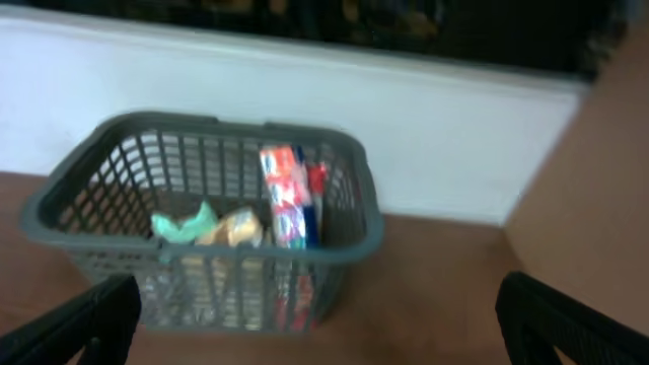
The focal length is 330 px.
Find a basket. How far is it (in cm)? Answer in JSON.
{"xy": [160, 161], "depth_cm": 62.4}
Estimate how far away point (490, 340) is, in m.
0.617
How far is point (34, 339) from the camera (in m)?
0.061
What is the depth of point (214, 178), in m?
0.636
